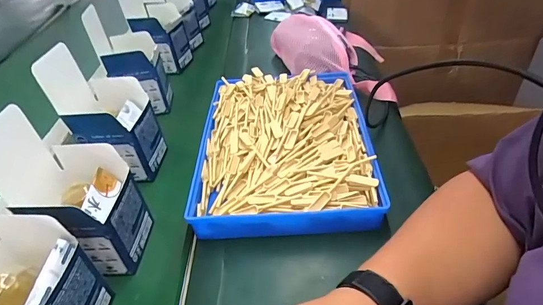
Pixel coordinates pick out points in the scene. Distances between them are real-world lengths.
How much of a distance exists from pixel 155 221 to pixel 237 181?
0.380 ft

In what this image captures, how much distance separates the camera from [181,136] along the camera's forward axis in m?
0.634

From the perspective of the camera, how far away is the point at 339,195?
0.436 meters

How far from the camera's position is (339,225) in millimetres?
418

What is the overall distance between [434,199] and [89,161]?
0.373 m

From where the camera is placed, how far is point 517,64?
115.8 cm

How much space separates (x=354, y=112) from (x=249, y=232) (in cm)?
25.2

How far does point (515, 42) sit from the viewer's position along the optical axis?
3.559ft

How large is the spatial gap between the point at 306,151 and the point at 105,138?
26.3 cm

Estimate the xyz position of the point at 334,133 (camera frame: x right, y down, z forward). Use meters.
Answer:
(0.092, -0.027, 0.527)

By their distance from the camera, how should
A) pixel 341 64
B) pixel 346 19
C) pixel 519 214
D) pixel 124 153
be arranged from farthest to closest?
pixel 346 19 → pixel 341 64 → pixel 124 153 → pixel 519 214

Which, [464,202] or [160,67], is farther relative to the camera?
[160,67]

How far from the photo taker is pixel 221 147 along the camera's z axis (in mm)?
527

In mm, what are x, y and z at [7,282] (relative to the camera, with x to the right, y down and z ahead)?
(-222, 110, 318)

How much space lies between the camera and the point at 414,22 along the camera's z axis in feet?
3.300

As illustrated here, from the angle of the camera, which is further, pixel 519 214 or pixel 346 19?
pixel 346 19

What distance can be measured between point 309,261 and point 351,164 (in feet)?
0.444

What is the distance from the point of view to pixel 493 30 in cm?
104.8

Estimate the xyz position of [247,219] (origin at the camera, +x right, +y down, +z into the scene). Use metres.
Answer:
(-0.027, 0.075, 0.412)

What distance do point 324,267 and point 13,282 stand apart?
0.288 metres

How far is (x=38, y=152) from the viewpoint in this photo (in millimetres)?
407

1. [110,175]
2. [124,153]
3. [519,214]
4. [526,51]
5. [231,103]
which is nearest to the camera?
[519,214]

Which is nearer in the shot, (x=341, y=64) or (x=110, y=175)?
(x=110, y=175)
